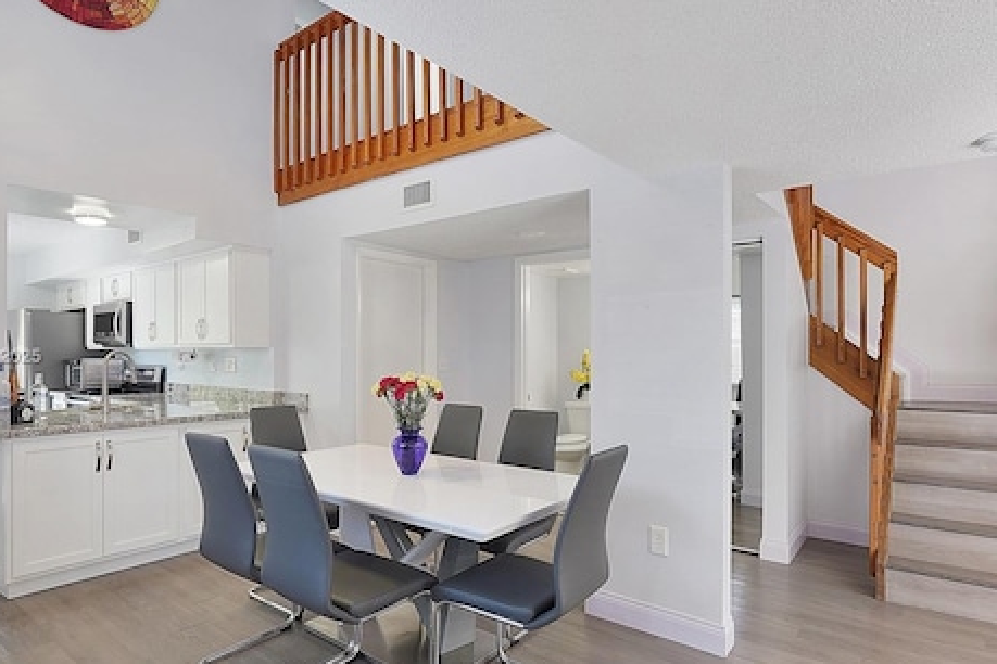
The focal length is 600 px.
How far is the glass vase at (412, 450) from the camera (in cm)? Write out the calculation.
Edge pixels: (409, 429), (409, 476)
Physical size ≈ 21.9 cm
Size in the image = 476 - 429 = 47 px
Distance from the camera = focal length · physical size / size in the image = 600 · 21.9 / 47 = 279.6 cm
